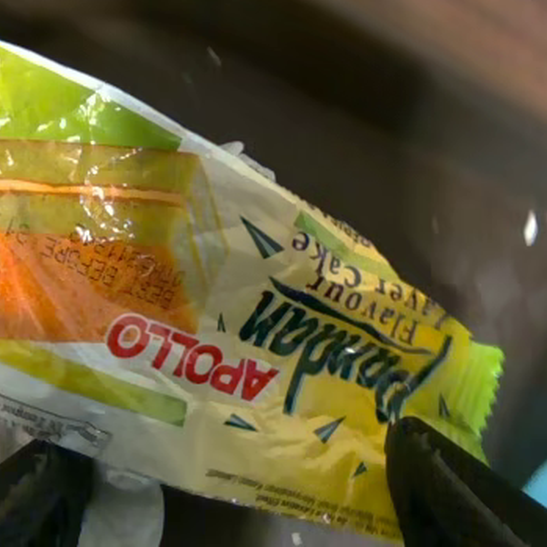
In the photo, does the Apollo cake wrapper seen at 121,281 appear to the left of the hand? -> Yes.
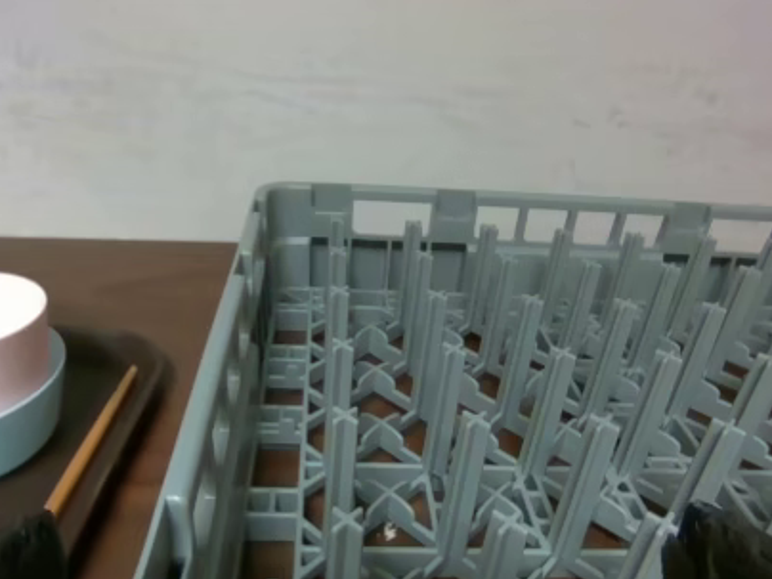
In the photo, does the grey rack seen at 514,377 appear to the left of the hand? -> No.
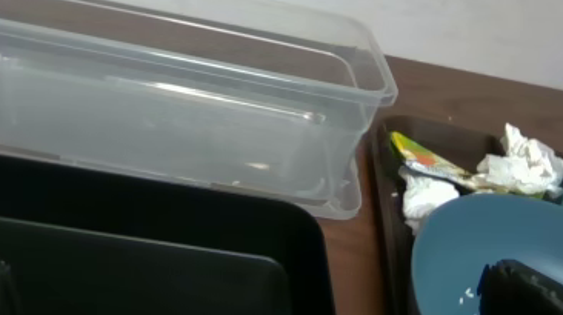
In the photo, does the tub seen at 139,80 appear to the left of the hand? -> Yes.
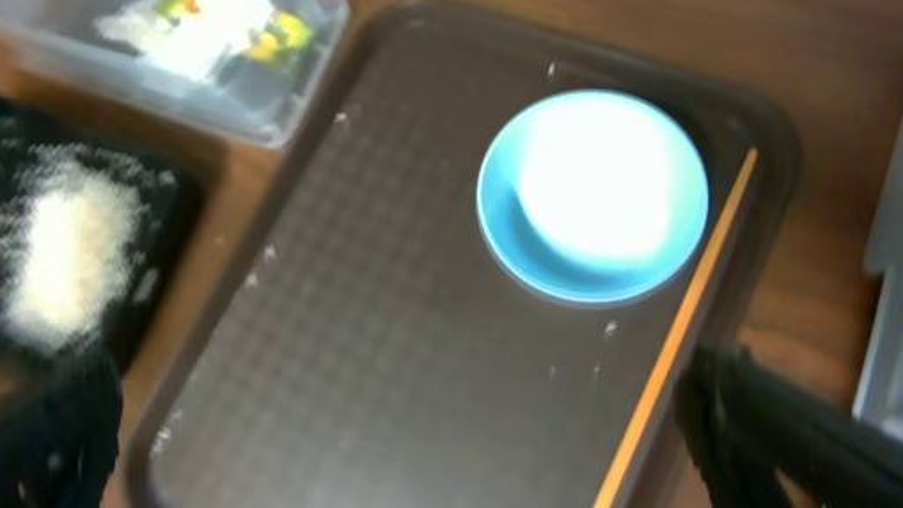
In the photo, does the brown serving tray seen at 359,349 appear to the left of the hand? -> Yes.
